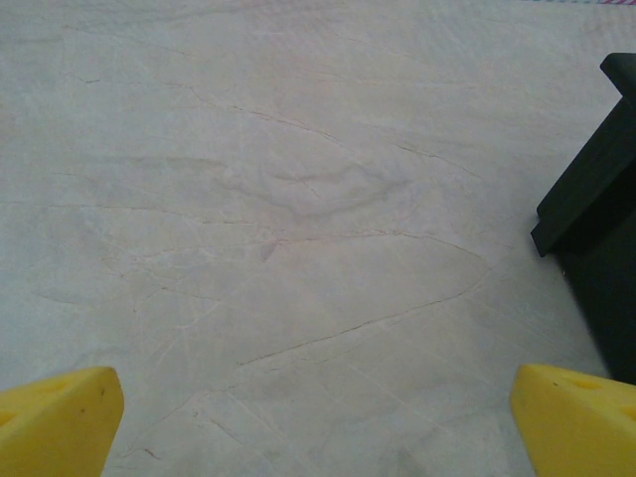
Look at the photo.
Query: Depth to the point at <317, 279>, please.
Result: 17.0 cm
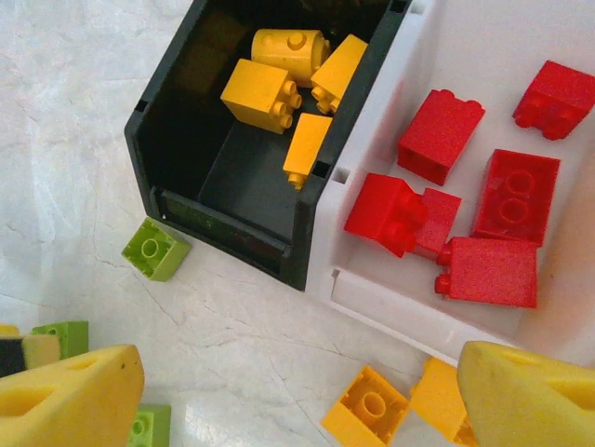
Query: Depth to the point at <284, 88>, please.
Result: 23.6 cm
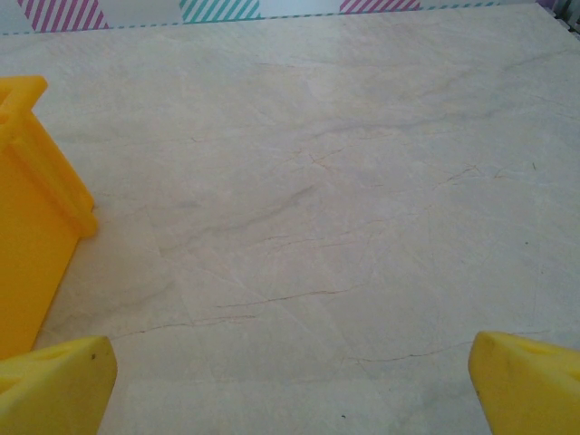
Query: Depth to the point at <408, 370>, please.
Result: 14.7 cm
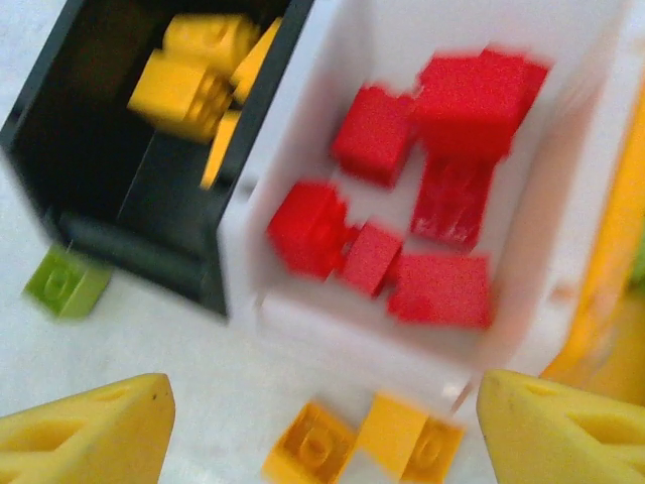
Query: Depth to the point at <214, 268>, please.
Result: 16.6 cm
